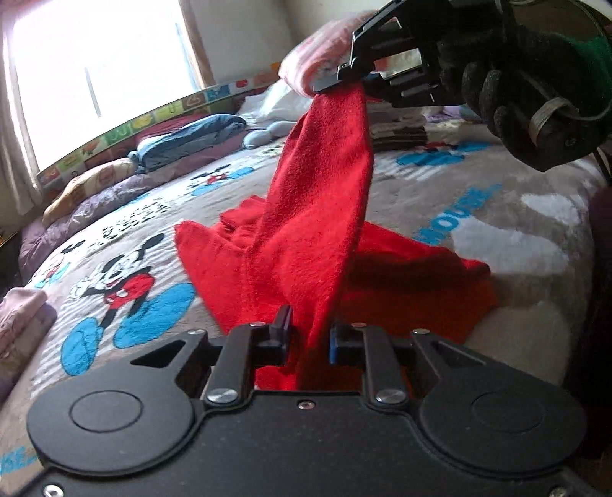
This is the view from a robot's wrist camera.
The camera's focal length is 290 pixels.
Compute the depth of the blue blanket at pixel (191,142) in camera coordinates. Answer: 1.186 m
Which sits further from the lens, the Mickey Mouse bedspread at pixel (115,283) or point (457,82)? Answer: The Mickey Mouse bedspread at pixel (115,283)
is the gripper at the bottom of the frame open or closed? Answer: Its jaws are partly open, with a gap between them.
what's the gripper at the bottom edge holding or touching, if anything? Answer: red fabric, apparently between its jaws
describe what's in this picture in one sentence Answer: A wrist-camera view of a bed with a Mickey Mouse cover, where a piece of red fabric is being lifted by a black gripper at the upper right, with folded bedding and a bright window behind.
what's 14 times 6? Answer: 84
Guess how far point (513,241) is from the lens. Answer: 0.217 m
